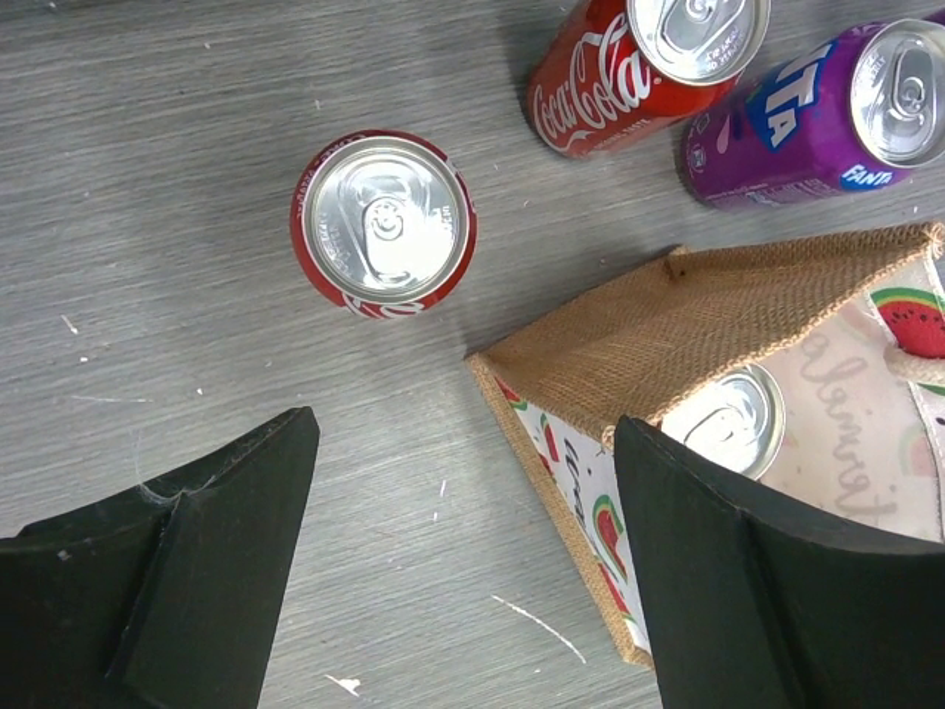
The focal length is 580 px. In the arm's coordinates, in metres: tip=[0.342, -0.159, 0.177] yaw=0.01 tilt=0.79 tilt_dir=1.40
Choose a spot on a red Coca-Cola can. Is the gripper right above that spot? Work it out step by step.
Red Coca-Cola can: at (628, 67)
Spot straight below the gripper: (412, 355)
Error right in the picture ≈ 0.067 m
Error up in the picture ≈ 0.113 m
Picture right, in the arm's axes = (cos(yaw), sin(yaw)) = (cos(0.01), sin(0.01)) = (1.000, 0.010)
Picture up, in the arm's axes = (-sin(yaw), cos(yaw)) = (-0.010, 1.000)
Move = error right × picture right + error up × picture up = 0.067 × (1.000, 0.010) + 0.113 × (-0.010, 1.000) = (0.066, 0.114) m
Target = tip + move = (0.342, -0.159) + (0.066, 0.114) = (0.408, -0.045) m
Distance to move = √(0.066² + 0.114²) = 0.132 m
Lined up (within 0.02 m)? 0.132 ≥ 0.02, so no
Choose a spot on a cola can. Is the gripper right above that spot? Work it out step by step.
Cola can: at (381, 220)
Spot straight below the gripper: (412, 355)
Error right in the picture ≈ -0.019 m
Error up in the picture ≈ 0.056 m
Picture right, in the arm's axes = (cos(yaw), sin(yaw)) = (cos(0.01), sin(0.01)) = (1.000, 0.010)
Picture up, in the arm's axes = (-sin(yaw), cos(yaw)) = (-0.010, 1.000)
Move = error right × picture right + error up × picture up = -0.019 × (1.000, 0.010) + 0.056 × (-0.010, 1.000) = (-0.020, 0.056) m
Target = tip + move = (0.342, -0.159) + (-0.020, 0.056) = (0.322, -0.103) m
Distance to move = √((-0.020)² + 0.056²) = 0.059 m
Lined up (within 0.02 m)? 0.059 ≥ 0.02, so no
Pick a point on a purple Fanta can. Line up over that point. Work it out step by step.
Purple Fanta can: at (842, 118)
Spot straight below the gripper: (412, 355)
Error right in the picture ≈ 0.154 m
Error up in the picture ≈ 0.100 m
Picture right, in the arm's axes = (cos(yaw), sin(yaw)) = (cos(0.01), sin(0.01)) = (1.000, 0.010)
Picture up, in the arm's axes = (-sin(yaw), cos(yaw)) = (-0.010, 1.000)
Move = error right × picture right + error up × picture up = 0.154 × (1.000, 0.010) + 0.100 × (-0.010, 1.000) = (0.153, 0.102) m
Target = tip + move = (0.342, -0.159) + (0.153, 0.102) = (0.495, -0.057) m
Distance to move = √(0.153² + 0.102²) = 0.184 m
Already lined up (within 0.02 m)? 0.184 ≥ 0.02, so no
